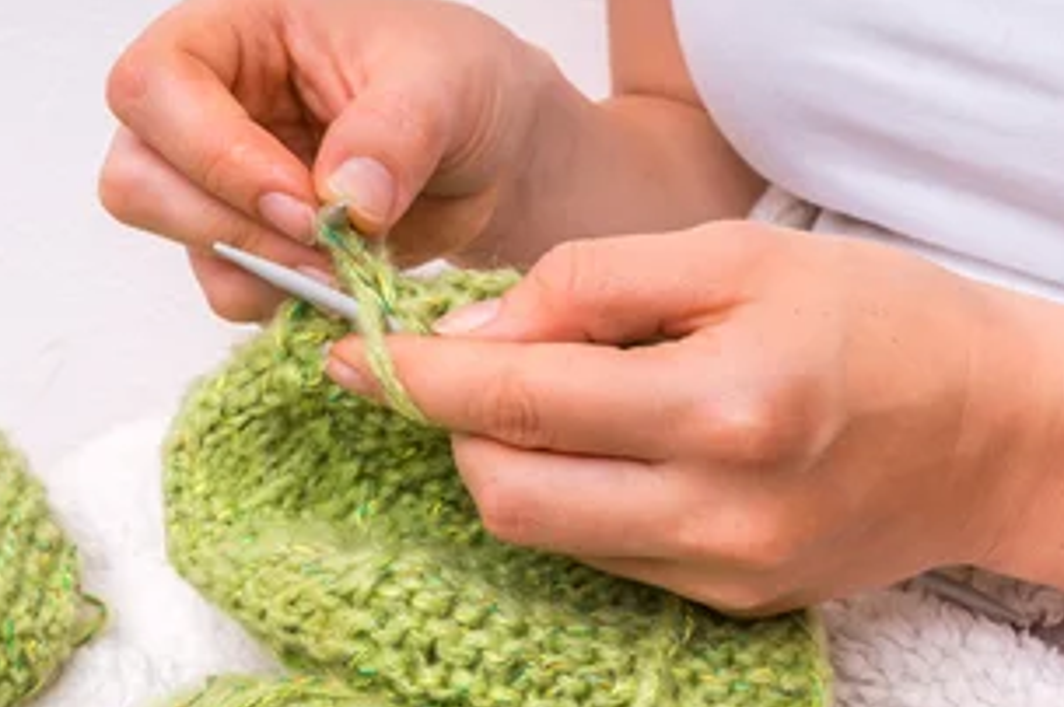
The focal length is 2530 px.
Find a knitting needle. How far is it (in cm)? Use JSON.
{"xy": [292, 285], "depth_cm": 54.2}
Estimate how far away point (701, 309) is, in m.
0.510
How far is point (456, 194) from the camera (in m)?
0.614
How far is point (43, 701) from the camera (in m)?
0.560
